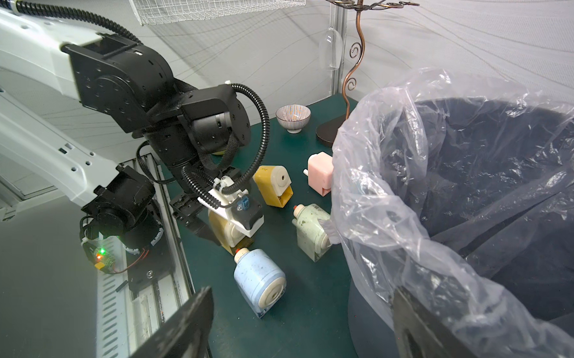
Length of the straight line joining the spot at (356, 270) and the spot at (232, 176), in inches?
8.2 in

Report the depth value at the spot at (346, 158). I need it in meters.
0.143 m

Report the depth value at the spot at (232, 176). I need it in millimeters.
295 mm

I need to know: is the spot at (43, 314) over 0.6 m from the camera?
no

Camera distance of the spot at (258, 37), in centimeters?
66.0 cm

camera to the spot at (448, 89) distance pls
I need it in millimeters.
199 mm

